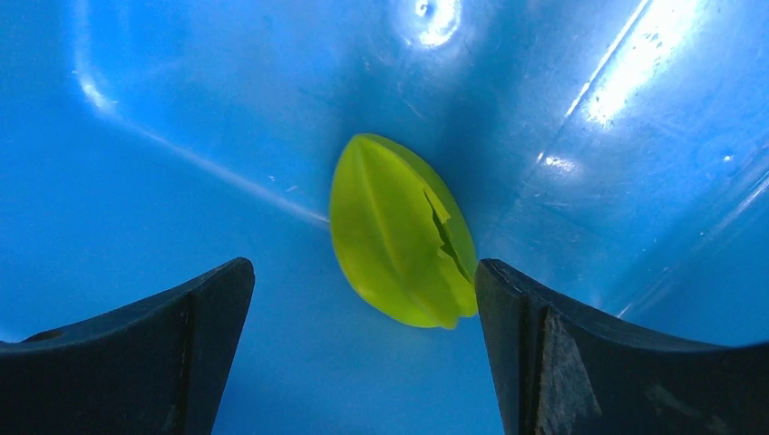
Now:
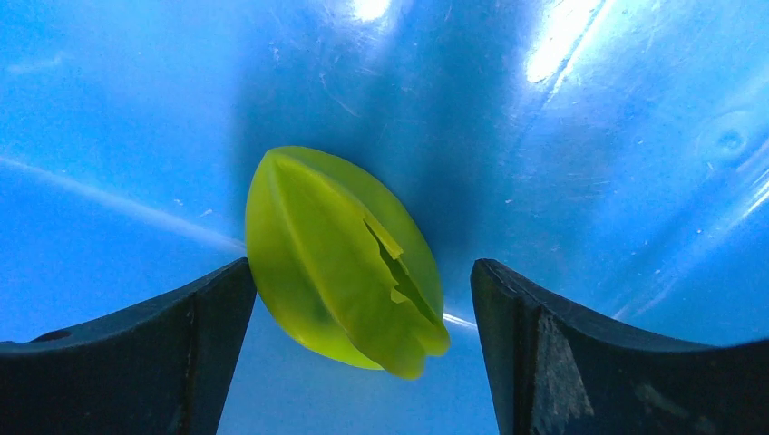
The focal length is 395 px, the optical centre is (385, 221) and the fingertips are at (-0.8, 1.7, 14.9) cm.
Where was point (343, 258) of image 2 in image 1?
[404, 218]
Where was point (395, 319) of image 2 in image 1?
[438, 275]
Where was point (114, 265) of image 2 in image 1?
[218, 228]
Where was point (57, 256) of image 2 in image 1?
[173, 216]
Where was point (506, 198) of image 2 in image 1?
[536, 192]
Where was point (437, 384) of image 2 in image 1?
[467, 342]
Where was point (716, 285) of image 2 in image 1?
[718, 280]
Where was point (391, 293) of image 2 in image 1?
[437, 250]
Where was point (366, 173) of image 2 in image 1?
[425, 162]
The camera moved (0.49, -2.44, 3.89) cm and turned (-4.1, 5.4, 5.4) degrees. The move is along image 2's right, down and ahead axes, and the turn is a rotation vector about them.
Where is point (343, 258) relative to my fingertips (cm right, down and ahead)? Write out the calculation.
Same point in image 1: (404, 218)
Lens distortion: small
With the camera's turn undone = (404, 218) rotated by (4.1, -5.4, -5.4) degrees = (365, 190)
Disparity in y = 190 − 258 = -68 px
Pixels from centre = 190 − 221 = -31 px
Depth = (focal length × move down − pixels from centre × move ahead) ÷ disparity = (395 × (-2.44) − (-31) × 3.89) ÷ (-68) = (-963.8 − (-120.59)) ÷ (-68) = -843.21 ÷ (-68) = 12.4 cm
Right of the camera = (x − centre x) × depth ÷ focal length = (343 − 385) × 12.4 ÷ 395 = -1.3 cm
Down from the camera = (y − centre y) × depth ÷ focal length = (258 − 221) × 12.4 ÷ 395 = 1.2 cm
From the fingertips = (right, down, depth) − fingertips = (-1.3, 1.2, 12.4) − (-0.8, 1.7, 14.9) = (-0.5, -0.5, -2.5) cm
Between the fingers? no
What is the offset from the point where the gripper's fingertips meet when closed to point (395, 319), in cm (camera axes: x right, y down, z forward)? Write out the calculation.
Same point in image 1: (438, 275)
Lens distortion: small
With the camera's turn undone = (438, 275) rotated by (4.1, -5.4, -5.4) degrees = (404, 243)
Disparity in y = 243 − 319 = -76 px
Pixels from centre = 243 − 221 = 22 px
Depth = (focal length × move down − pixels from centre × move ahead) ÷ disparity = (395 × (-2.44) − 22 × 3.89) ÷ (-76) = (-963.8 − 85.58) ÷ (-76) = -1049.38 ÷ (-76) = 13.8 cm
Right of the camera = (x − centre x) × depth ÷ focal length = (395 − 385) × 13.8 ÷ 395 = 0.3 cm
Down from the camera = (y − centre y) × depth ÷ focal length = (319 − 221) × 13.8 ÷ 395 = 3.4 cm
From the fingertips = (right, down, depth) − fingertips = (0.3, 3.4, 13.8) − (-0.8, 1.7, 14.9) = (1.1, 1.7, -1.1) cm
Between the fingers? yes
